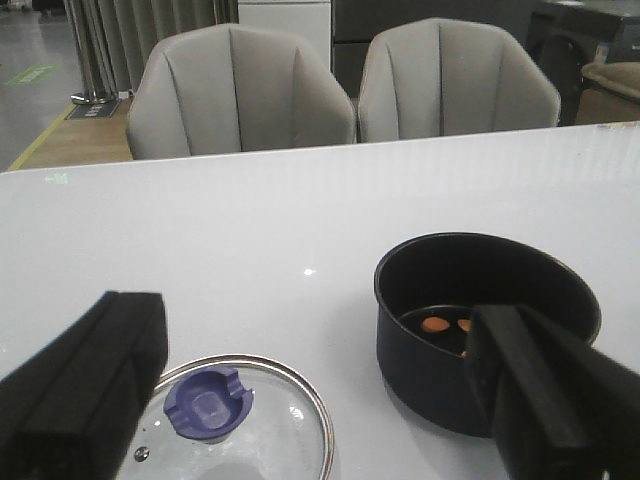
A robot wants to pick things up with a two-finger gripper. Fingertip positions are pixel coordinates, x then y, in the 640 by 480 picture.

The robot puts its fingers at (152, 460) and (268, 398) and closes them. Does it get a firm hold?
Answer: Yes

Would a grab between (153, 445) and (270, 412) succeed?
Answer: Yes

